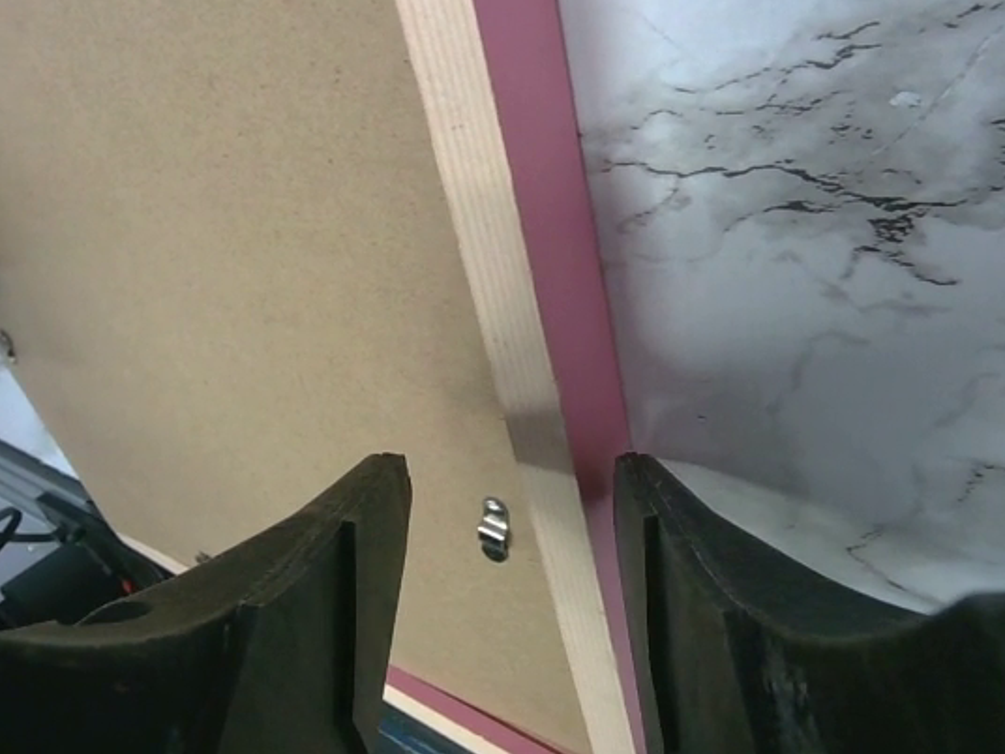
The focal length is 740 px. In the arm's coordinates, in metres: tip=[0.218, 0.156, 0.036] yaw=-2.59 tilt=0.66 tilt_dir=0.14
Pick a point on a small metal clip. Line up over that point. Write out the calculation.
Small metal clip: at (495, 518)
Spot straight below the gripper: (519, 461)
Offset right in the image: about -0.018 m
Offset up in the image: about -0.036 m
Image right, in the arm's axes = (cos(yaw), sin(yaw)) = (cos(-2.59), sin(-2.59)) = (-0.852, -0.524)
Image up, in the arm's axes = (-sin(yaw), cos(yaw)) = (0.524, -0.852)
Move = offset right * image right + offset up * image up = -0.018 * (-0.852, -0.524) + (-0.036) * (0.524, -0.852) = (-0.004, 0.040) m
Target = tip + move = (0.218, 0.156) + (-0.004, 0.040) = (0.214, 0.196) m
Distance to move = sqrt((-0.004)^2 + 0.040^2) = 0.040 m
Lined up before the move (within 0.02 m)? 0.040 >= 0.02, so no
